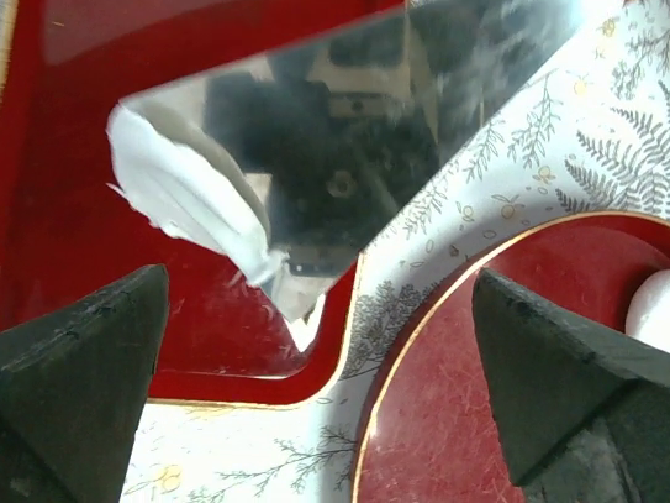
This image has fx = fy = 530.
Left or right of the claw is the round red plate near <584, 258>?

Right.

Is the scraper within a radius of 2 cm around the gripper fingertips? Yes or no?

No.

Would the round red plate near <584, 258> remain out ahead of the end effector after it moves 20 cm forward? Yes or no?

No.

